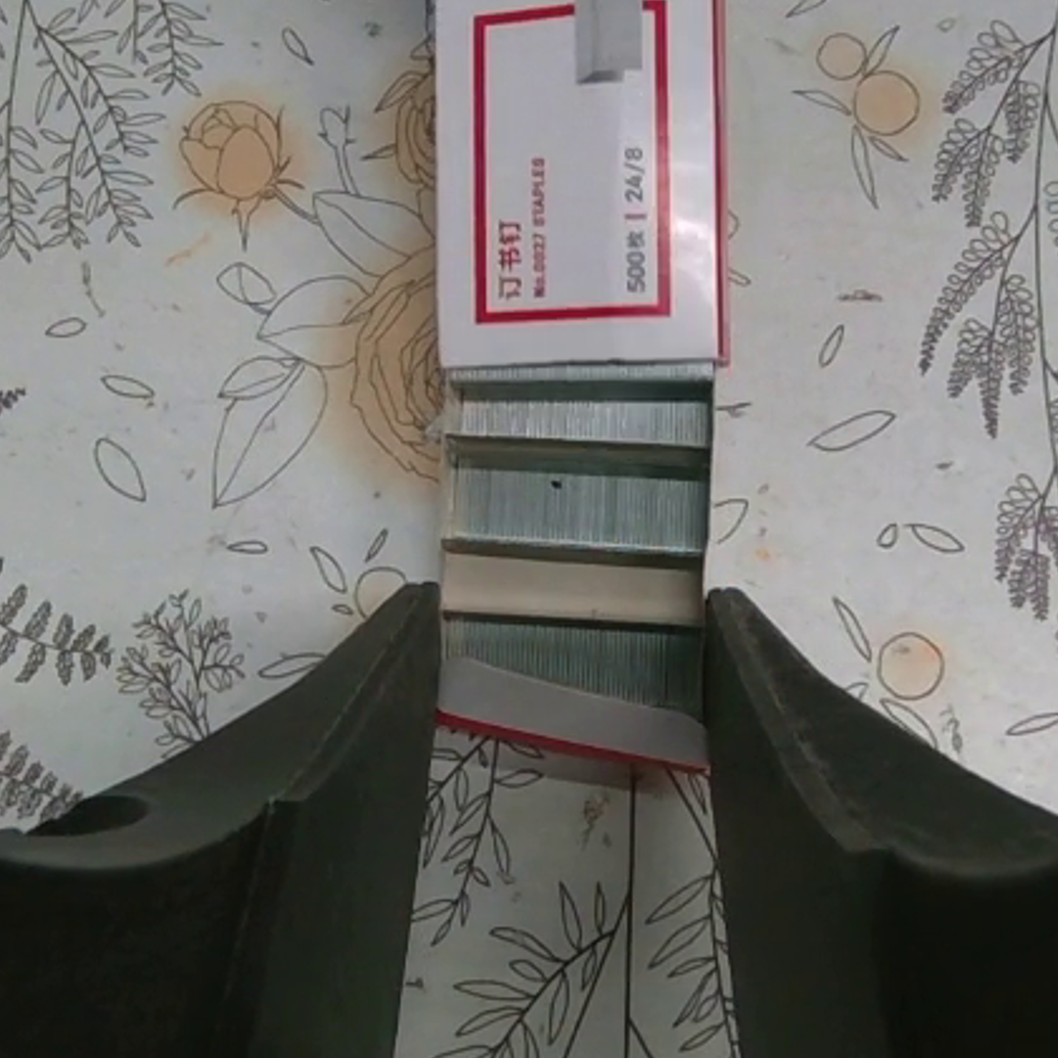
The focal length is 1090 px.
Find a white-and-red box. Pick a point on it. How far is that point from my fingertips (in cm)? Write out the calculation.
Where the fingertips would meet: at (576, 606), depth ≈ 14.9 cm
White-and-red box: at (583, 182), depth ≈ 14.4 cm
Ahead = object depth − fingertip depth = 14.4 − 14.9 = -0.5 cm
Right of the fingertips ≈ 0.1 cm
Down from the fingertips ≈ -5.7 cm
Total distance = √(ahead² + right² + down²) = √((-0.5)² + 0.1² + (-5.7)²) = 5.7 cm
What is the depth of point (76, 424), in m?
0.17
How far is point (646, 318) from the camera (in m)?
0.14
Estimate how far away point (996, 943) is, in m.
0.05
